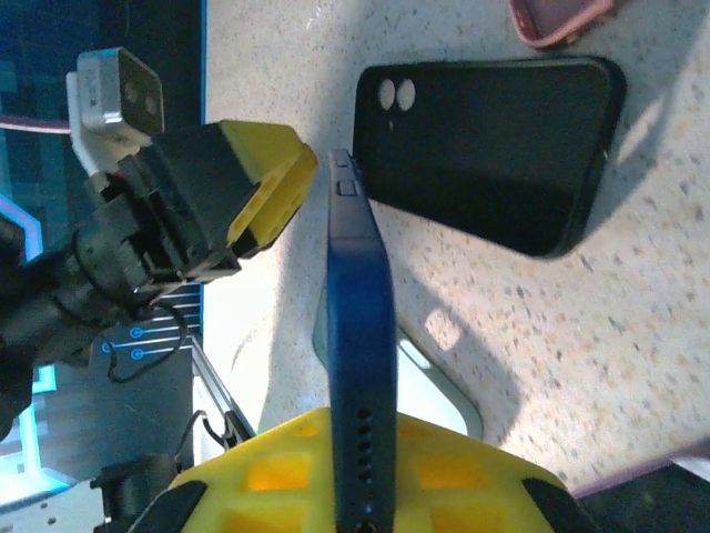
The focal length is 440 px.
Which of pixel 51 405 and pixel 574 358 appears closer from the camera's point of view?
pixel 574 358

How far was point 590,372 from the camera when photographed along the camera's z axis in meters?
0.159

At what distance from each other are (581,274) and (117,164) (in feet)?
0.709

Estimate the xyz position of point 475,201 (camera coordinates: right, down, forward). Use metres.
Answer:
(0.054, -0.031, 0.196)

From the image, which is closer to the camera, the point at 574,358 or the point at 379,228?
the point at 574,358

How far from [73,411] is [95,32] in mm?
544

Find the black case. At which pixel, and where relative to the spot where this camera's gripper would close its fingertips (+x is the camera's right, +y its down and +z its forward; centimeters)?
[488, 144], offset (5.6, -8.9, 9.5)

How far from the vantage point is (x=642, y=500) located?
5.35 inches

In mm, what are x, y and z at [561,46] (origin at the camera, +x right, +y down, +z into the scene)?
(76, -84, 160)

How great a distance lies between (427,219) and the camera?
0.721ft

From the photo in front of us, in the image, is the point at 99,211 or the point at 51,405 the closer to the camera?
the point at 99,211

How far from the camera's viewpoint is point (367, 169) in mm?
266

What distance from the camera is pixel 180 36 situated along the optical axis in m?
0.615

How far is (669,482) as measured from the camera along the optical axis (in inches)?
5.08

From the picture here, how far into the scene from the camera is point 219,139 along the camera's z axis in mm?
201

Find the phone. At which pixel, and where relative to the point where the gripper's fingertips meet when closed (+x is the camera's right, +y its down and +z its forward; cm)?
(361,366), offset (-0.1, -2.4, -4.3)

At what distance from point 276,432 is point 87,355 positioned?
24.8 cm

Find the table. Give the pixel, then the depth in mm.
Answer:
[632, 333], 146 mm

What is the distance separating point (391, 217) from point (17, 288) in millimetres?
206

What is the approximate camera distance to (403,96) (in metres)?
0.237
